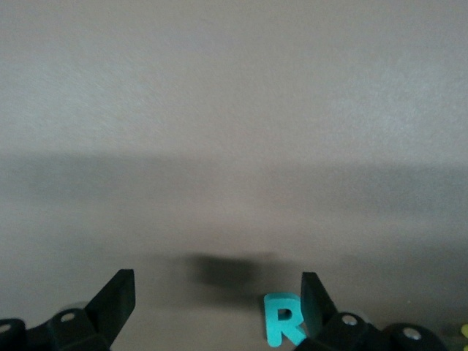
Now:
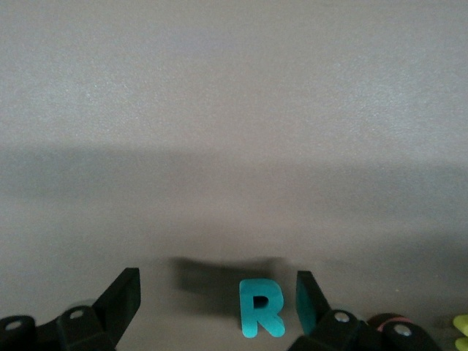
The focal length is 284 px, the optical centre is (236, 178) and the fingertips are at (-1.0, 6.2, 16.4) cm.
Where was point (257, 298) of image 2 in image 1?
[281, 311]
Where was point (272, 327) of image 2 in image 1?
[295, 337]
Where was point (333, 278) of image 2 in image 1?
[343, 280]
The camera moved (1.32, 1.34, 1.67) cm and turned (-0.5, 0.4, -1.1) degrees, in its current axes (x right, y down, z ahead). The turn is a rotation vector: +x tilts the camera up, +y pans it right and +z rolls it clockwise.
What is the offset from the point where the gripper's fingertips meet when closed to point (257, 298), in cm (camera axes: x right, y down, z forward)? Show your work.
Same point in image 1: (281, 311)
Lens distortion: small
Without the rotation = (281, 311) rotated by (0.5, -0.4, 1.1) degrees = (276, 309)
Shift in x = 276 − 257 = 19 px
Pixels from centre = 276 − 236 = 40 px
Depth = (focal length × move right − pixels from centre × move ahead) ÷ shift = (284 × 1.32 − 40 × 1.67) ÷ 19 = (374.88 − 66.8) ÷ 19 = 308.08 ÷ 19 = 16.2 cm
Right of the camera = (x − centre x) × depth ÷ focal length = (257 − 236) × 16.2 ÷ 284 = 1.2 cm
Down from the camera = (y − centre y) × depth ÷ focal length = (298 − 178) × 16.2 ÷ 284 = 6.8 cm
Offset = (right, down, depth) − fingertips = (1.2, 6.8, 16.2) − (-1.0, 6.2, 16.4) = (2.2, 0.6, -0.2) cm
Between the fingers? maybe
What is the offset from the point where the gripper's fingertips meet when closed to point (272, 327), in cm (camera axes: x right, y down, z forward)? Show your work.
Same point in image 1: (295, 337)
Lens distortion: small
Without the rotation = (295, 337) rotated by (0.5, -0.4, 1.1) degrees = (290, 335)
Shift in x = 290 − 272 = 18 px
Pixels from centre = 290 − 236 = 54 px
Depth = (focal length × move right − pixels from centre × move ahead) ÷ shift = (284 × 1.32 − 54 × 1.67) ÷ 18 = (374.88 − 90.18) ÷ 18 = 284.7 ÷ 18 = 15.8 cm
Right of the camera = (x − centre x) × depth ÷ focal length = (272 − 236) × 15.8 ÷ 284 = 2.0 cm
Down from the camera = (y − centre y) × depth ÷ focal length = (327 − 178) × 15.8 ÷ 284 = 8.3 cm
Offset = (right, down, depth) − fingertips = (2.0, 8.3, 15.8) − (-1.0, 6.2, 16.4) = (3.0, 2.1, -0.6) cm
Between the fingers? no
